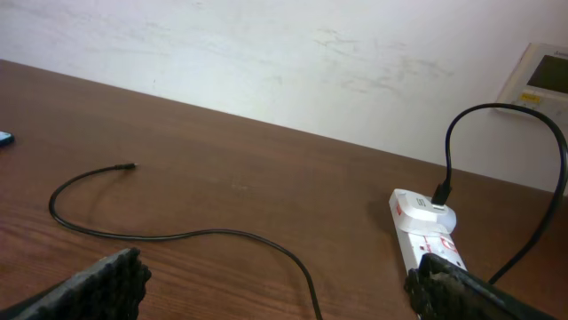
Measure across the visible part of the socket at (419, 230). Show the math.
Actual span ≈ 6.8 cm
Edges: (398, 235), (455, 224)
Apparent span = √((455 - 398)² + (235 - 224)²) = 58 px
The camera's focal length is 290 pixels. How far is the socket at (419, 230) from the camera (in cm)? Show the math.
Depth = focal length × actual span / apparent span = 290 × 6.8 / 58 = 34.0 cm
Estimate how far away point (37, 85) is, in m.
0.568
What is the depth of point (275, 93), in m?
0.601
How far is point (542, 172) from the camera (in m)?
0.601
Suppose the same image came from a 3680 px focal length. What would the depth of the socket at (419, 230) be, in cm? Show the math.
Depth = focal length × actual span / apparent span = 3680 × 6.8 / 58 = 431.4 cm
